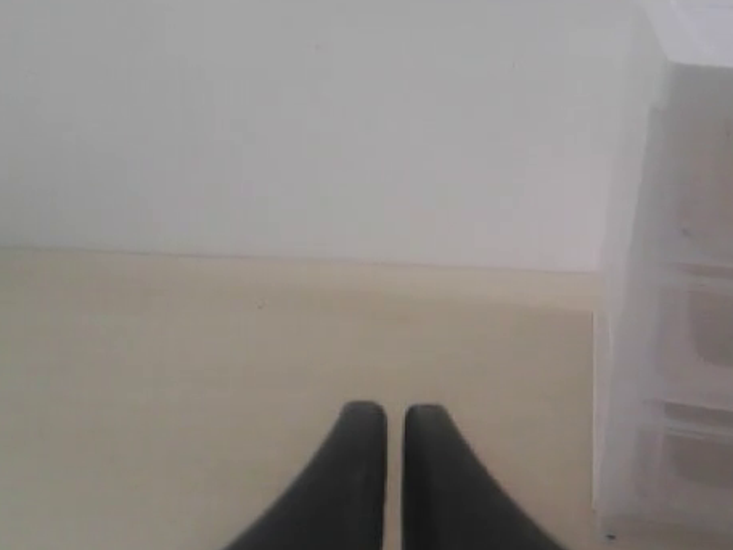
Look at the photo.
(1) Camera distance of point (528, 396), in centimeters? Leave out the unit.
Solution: 51.1
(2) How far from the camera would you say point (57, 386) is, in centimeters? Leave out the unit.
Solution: 53.7
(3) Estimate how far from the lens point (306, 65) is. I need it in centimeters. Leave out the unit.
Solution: 63.8
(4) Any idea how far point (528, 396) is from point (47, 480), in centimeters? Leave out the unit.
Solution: 29.0
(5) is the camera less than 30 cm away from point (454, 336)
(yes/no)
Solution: No.
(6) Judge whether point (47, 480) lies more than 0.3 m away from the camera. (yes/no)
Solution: Yes.
